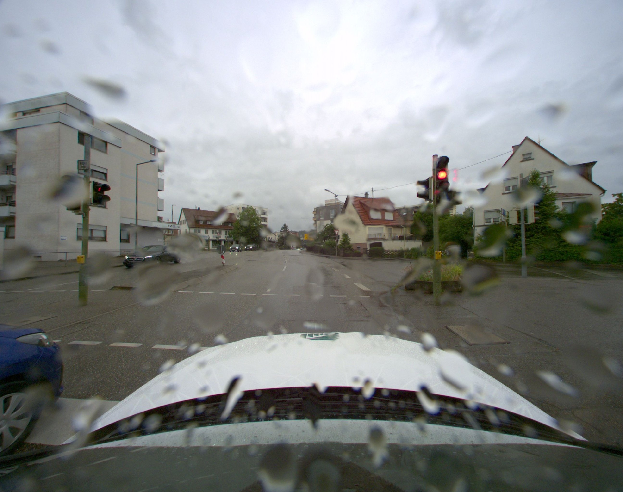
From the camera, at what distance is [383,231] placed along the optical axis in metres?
33.9

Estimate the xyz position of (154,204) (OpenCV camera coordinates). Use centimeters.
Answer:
(-2147, -524, 3106)

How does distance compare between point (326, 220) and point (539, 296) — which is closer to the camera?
point (539, 296)

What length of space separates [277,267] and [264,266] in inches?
63.1

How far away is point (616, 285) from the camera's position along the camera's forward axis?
287 inches

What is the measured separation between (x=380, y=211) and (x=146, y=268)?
2909 cm

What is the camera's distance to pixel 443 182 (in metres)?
5.27

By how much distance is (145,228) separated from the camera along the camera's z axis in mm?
29670

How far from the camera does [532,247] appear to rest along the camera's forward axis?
1832 cm

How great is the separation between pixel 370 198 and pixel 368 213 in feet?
15.4

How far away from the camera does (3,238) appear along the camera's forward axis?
41.0ft

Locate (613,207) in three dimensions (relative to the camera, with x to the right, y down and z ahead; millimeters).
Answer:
(31940, -3937, 25064)

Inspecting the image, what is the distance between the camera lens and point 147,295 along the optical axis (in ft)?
22.3

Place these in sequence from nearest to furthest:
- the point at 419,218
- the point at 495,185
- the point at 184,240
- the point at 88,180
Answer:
the point at 88,180, the point at 495,185, the point at 419,218, the point at 184,240

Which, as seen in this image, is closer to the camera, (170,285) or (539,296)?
(539,296)

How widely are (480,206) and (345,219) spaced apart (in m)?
18.3

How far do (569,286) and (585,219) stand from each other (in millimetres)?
15459

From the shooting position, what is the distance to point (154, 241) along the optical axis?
30914mm

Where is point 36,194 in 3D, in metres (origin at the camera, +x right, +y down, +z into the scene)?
(-24.68, -4.34, 20.57)

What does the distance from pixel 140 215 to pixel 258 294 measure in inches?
1188

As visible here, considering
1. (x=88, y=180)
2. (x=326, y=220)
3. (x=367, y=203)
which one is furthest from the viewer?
(x=326, y=220)

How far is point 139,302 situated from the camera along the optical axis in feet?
20.0

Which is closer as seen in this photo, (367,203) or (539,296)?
(539,296)
